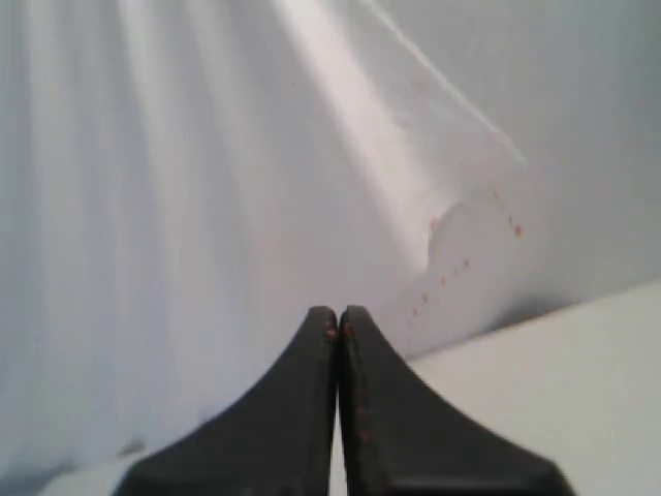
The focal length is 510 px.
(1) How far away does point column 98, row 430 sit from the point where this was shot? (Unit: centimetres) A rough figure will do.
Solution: 100 cm.
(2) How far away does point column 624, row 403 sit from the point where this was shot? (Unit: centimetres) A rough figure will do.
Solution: 52 cm.
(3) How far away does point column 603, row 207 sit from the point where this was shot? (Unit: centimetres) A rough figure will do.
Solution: 63 cm.
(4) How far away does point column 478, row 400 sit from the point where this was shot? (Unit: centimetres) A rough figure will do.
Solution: 63 cm.
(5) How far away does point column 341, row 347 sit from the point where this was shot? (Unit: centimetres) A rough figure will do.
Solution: 10 cm.
